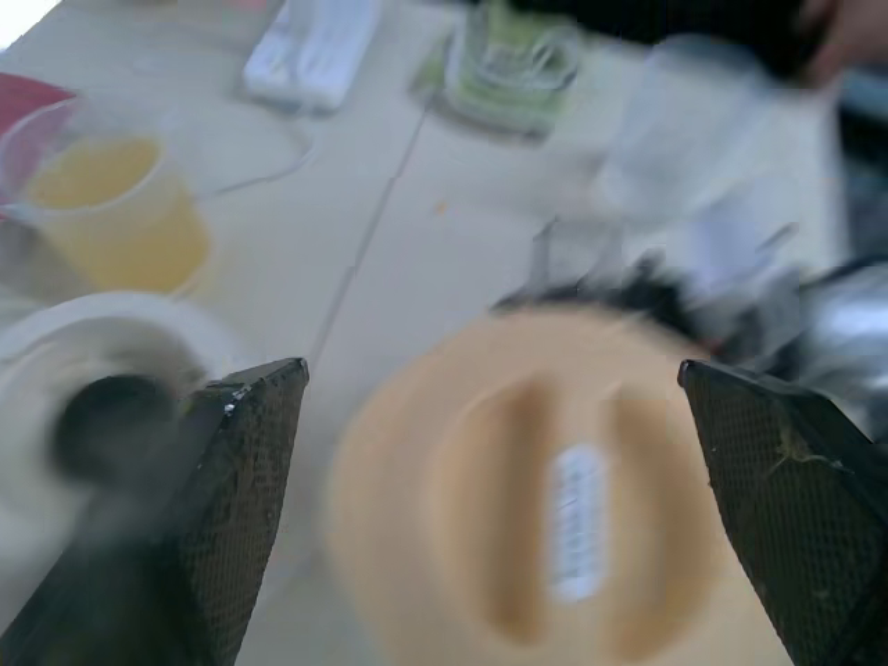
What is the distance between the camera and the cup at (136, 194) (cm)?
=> Approx. 32 cm
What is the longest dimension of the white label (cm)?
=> Approx. 4 cm
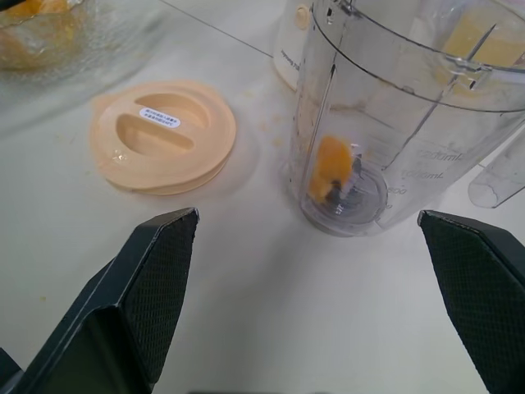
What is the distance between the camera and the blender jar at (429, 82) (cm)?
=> Approx. 13 cm
